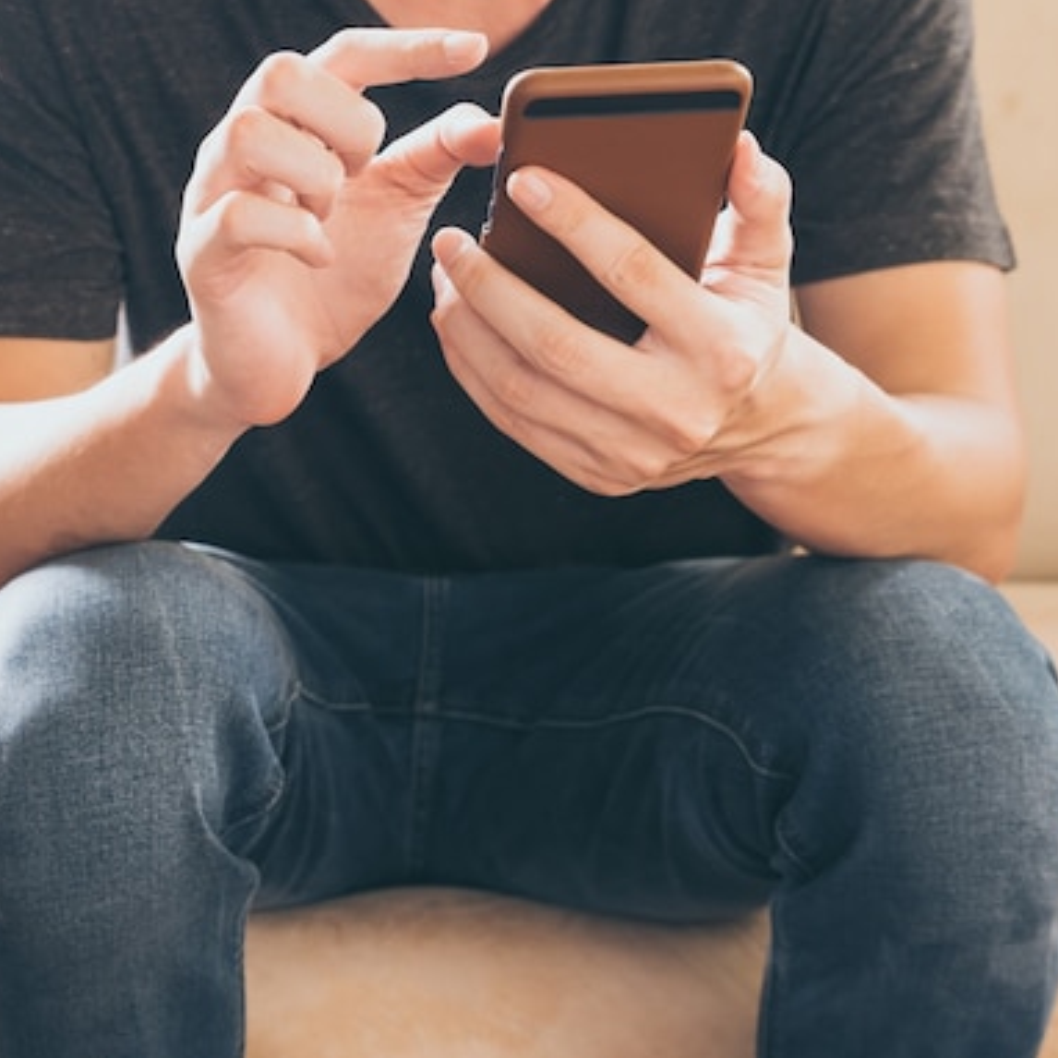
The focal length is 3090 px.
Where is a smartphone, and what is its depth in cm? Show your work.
Position in the image: (619, 164)
Edge pixels: (516, 272), (724, 59)
Apparent size = √((724 − 516)² + (272 − 59)²) = 298 px
Physical size ≈ 9.0 cm
Depth = focal length × physical size / apparent size = 3090 × 9.0 / 298 = 93.3 cm
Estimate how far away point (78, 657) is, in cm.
96.6
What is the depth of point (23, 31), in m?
1.168
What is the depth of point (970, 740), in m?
0.958
